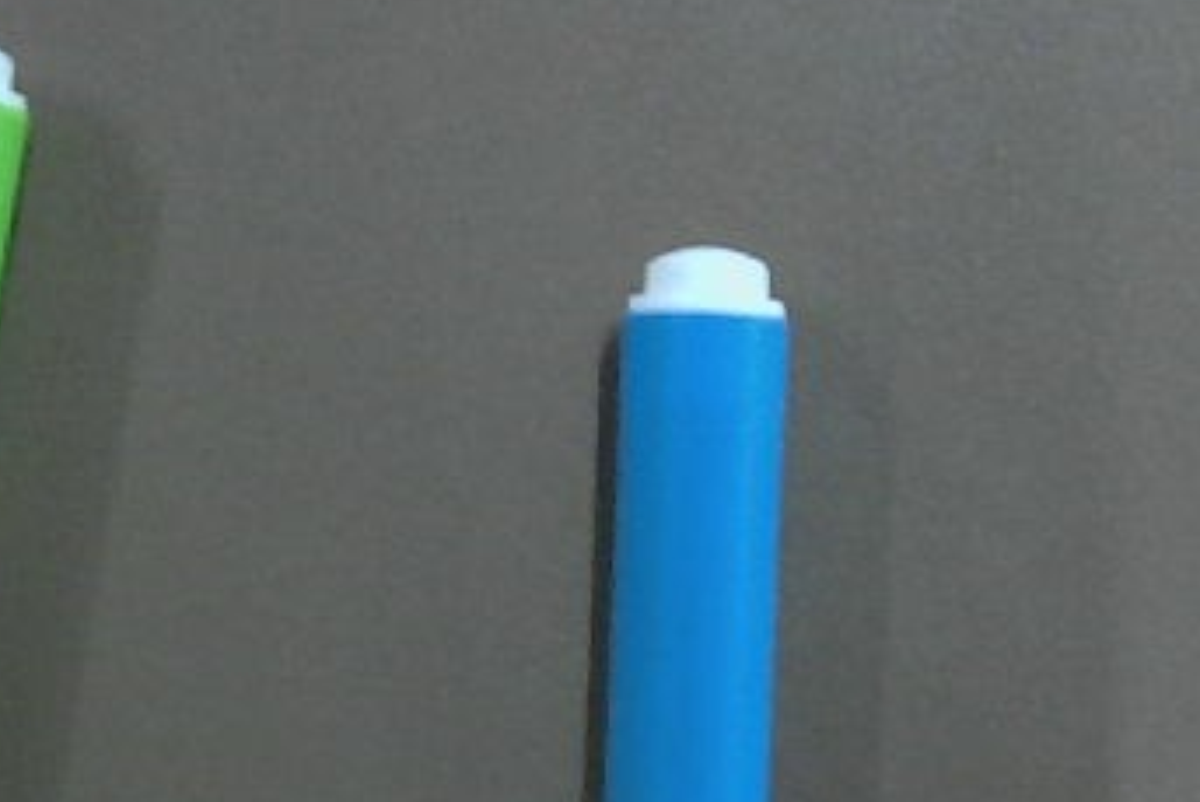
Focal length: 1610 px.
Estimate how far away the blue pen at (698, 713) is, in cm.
15.1
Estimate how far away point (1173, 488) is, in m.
0.164
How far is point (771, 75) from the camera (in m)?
0.165
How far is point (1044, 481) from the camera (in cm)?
16.4
